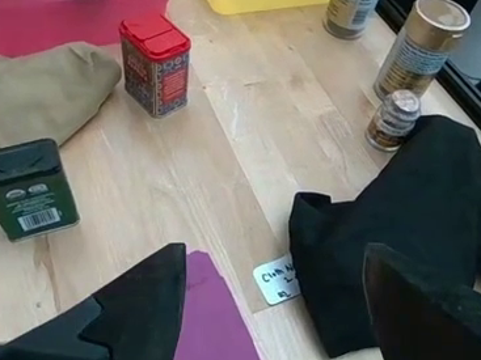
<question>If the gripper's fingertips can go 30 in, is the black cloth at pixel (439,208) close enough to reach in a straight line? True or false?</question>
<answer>true</answer>
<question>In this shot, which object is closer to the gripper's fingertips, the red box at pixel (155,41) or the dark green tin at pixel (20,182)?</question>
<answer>the dark green tin</answer>
